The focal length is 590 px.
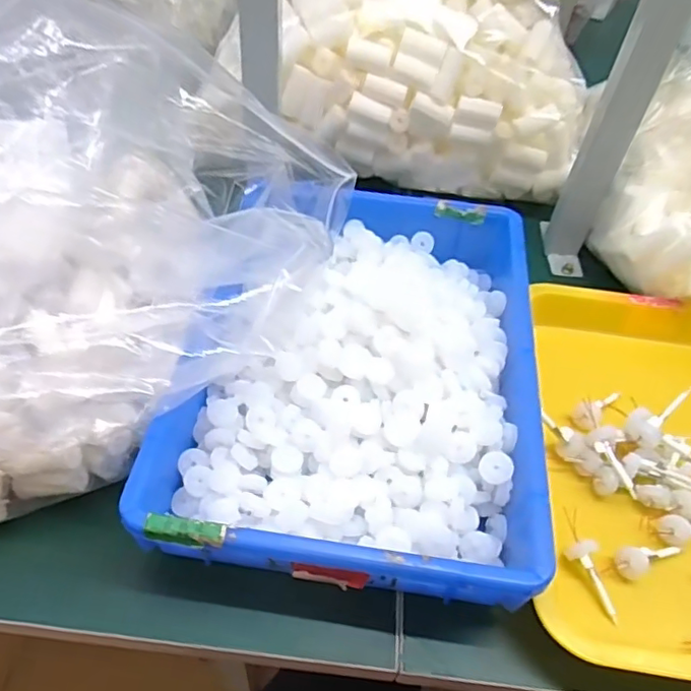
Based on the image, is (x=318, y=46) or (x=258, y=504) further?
(x=318, y=46)

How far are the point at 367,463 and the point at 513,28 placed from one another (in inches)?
17.14

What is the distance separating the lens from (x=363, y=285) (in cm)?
46.4

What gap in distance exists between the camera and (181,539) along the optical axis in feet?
1.014

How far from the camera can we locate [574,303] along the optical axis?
576mm

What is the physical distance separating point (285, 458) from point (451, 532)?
119 millimetres

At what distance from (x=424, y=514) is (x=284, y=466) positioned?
0.320ft

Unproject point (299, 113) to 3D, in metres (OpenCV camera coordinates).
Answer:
(-0.046, -0.209, 0.605)

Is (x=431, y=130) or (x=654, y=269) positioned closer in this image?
(x=654, y=269)

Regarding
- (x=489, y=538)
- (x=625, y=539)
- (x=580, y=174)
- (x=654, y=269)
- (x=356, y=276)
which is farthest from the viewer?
(x=580, y=174)

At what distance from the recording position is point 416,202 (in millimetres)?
562

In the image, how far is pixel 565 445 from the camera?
436 millimetres

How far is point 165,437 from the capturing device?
368 millimetres

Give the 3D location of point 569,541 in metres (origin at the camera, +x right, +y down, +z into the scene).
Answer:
(0.147, 0.132, 0.382)

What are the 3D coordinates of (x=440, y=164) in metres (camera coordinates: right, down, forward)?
(0.092, -0.171, 0.641)

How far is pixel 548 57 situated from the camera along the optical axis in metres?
0.618

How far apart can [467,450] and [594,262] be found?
31.1cm

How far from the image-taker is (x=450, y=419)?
0.401 m

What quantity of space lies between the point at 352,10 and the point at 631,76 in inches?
9.33

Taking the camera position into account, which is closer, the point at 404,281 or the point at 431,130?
the point at 404,281

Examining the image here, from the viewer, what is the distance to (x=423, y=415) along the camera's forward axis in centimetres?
40.7

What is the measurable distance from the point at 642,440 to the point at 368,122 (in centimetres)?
38.1

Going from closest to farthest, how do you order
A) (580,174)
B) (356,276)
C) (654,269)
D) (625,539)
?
(625,539) < (356,276) < (654,269) < (580,174)
